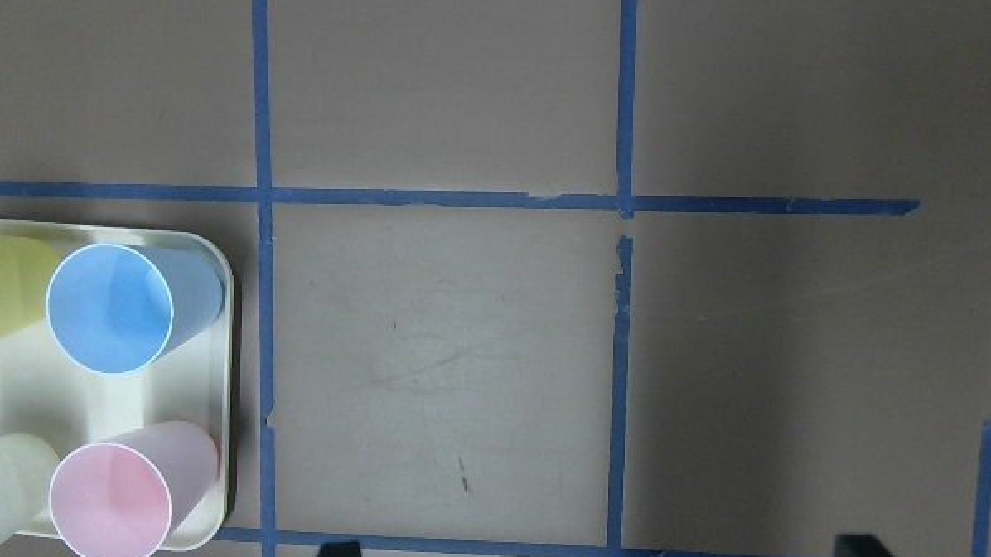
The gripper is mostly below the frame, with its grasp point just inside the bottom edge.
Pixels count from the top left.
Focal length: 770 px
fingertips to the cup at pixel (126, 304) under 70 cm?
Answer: Yes.
